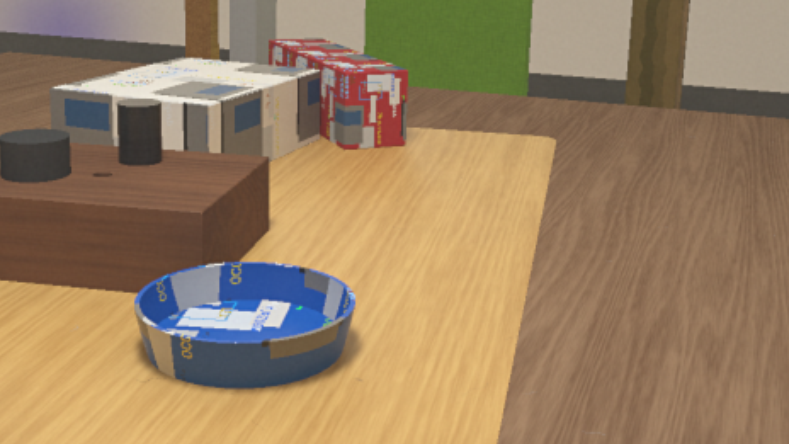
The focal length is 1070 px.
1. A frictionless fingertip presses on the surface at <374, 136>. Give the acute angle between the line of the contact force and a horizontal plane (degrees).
about 0 deg
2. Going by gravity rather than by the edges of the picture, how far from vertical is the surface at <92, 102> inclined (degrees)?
about 1 deg
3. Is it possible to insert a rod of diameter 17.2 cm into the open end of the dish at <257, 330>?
no
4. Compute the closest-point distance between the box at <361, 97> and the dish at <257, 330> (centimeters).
about 28.4 cm
